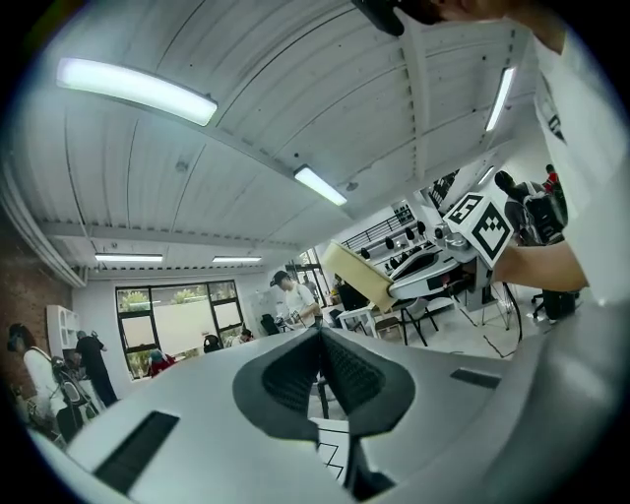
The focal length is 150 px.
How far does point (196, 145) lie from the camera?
40.46 inches

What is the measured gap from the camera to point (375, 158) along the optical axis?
211.0cm

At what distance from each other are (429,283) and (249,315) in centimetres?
477.2

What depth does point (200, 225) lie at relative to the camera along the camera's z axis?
214.0 centimetres

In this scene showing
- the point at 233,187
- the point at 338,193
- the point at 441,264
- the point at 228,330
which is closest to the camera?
the point at 441,264

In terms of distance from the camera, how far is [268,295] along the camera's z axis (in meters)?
4.659

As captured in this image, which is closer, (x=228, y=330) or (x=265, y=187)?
(x=265, y=187)

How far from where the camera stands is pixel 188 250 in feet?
8.395

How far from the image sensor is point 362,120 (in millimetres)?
1399

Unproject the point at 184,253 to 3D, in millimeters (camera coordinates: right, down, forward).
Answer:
(-2889, 16, 2595)

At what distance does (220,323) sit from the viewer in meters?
3.637

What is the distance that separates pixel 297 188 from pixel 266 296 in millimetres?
3689

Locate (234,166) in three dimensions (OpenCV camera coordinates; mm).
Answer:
(-980, -1019, 1483)

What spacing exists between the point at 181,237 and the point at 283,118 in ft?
7.870

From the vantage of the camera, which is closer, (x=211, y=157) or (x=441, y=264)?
(x=441, y=264)

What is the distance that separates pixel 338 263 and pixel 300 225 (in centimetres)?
334.8

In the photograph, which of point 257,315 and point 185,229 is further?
point 257,315

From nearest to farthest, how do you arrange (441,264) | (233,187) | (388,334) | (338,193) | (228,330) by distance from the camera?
(441,264)
(233,187)
(338,193)
(388,334)
(228,330)

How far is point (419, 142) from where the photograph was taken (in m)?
1.769

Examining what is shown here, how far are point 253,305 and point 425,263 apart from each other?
4.706 meters

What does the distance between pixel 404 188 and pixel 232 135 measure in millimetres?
3525

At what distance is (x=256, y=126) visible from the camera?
1146mm

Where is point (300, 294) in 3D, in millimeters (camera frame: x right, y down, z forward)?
(-227, 566, 1941)
